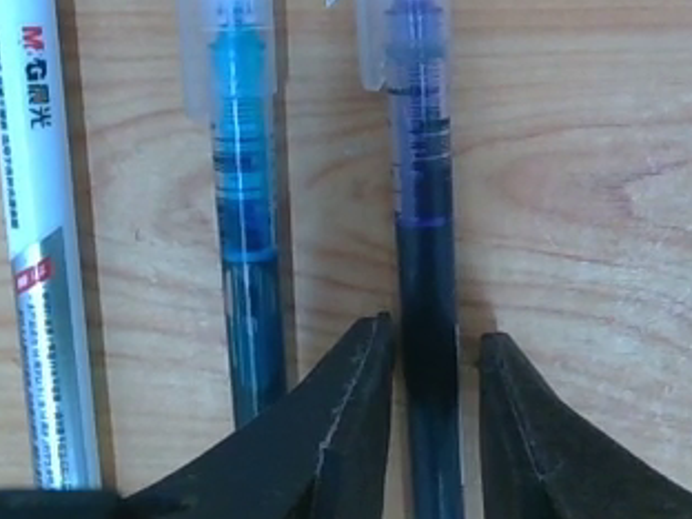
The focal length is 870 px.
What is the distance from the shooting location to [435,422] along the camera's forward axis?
5.85 inches

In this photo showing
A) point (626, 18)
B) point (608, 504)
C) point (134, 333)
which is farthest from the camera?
point (134, 333)

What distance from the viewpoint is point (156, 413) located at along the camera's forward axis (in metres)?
0.159

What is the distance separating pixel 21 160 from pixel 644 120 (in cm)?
9.9

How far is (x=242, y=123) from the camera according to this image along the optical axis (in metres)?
0.135

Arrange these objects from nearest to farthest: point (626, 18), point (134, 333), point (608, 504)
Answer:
point (608, 504) < point (626, 18) < point (134, 333)

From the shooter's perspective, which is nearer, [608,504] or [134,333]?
[608,504]

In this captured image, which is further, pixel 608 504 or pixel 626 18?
pixel 626 18

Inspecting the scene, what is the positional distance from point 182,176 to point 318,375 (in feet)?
0.159

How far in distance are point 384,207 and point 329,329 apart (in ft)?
0.078

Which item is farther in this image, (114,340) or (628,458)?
(114,340)

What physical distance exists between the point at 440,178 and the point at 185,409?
6.2 cm

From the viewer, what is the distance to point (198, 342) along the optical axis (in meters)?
0.155

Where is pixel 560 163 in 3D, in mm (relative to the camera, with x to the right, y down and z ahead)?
(36, -16, 142)

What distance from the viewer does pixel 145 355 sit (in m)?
0.156

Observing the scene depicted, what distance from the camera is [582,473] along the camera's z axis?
8.3cm

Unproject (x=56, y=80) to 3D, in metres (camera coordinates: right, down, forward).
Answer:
(-0.045, -0.028, 0.138)

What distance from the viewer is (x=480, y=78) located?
0.457ft

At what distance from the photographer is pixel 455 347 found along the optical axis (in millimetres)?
146

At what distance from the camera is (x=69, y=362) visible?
0.489 ft

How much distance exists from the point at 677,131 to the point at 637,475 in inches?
2.98

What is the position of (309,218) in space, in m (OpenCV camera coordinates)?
(-0.006, -0.007, 0.148)
